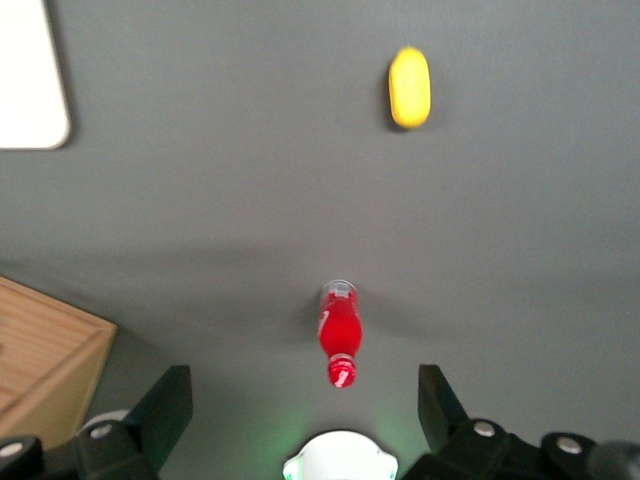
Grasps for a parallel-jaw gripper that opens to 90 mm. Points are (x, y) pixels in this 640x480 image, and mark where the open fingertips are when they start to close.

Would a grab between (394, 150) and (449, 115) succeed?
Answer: No

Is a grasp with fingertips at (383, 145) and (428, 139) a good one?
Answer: No

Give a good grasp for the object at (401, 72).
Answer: [[379, 92], [433, 87]]

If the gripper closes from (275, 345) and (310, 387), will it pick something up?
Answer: No

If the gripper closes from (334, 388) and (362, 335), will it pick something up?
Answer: Yes

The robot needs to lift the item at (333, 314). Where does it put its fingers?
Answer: [[312, 343], [365, 376]]

